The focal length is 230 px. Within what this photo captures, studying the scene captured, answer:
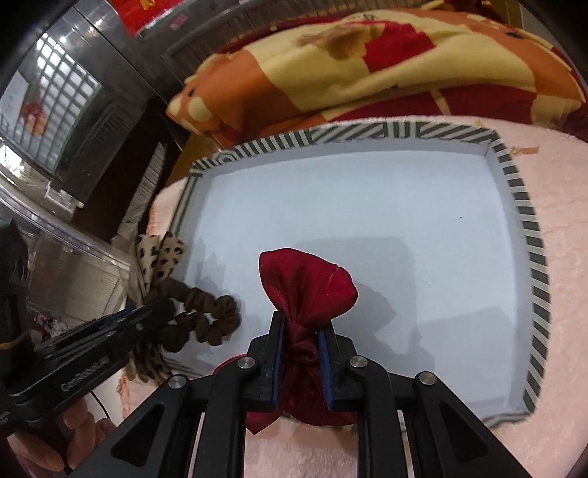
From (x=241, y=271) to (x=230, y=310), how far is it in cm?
3.9

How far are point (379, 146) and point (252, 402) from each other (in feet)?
0.685

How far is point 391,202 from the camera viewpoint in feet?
0.567

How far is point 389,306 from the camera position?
0.146m

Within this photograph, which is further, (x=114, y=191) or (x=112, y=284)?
(x=112, y=284)

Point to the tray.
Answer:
(522,206)

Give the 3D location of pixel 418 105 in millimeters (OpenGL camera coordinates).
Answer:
(131, 166, -175)

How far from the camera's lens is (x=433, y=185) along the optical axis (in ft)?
0.533

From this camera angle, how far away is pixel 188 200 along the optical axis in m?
0.246

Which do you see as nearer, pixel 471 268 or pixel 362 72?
pixel 471 268

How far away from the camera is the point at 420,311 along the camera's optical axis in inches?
5.37

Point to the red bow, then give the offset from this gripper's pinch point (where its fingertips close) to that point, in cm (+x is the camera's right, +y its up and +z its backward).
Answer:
[307,285], offset (0.5, 2.3, 1.4)

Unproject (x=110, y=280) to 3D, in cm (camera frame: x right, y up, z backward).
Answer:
(-168.4, -18.8, -152.9)

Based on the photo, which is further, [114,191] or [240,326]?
[114,191]

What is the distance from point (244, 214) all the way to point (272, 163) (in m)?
0.065

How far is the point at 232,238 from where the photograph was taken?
0.728 ft

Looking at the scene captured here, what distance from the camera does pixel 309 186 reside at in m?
0.209

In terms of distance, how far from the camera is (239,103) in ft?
0.619

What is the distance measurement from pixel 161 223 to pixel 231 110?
0.623ft
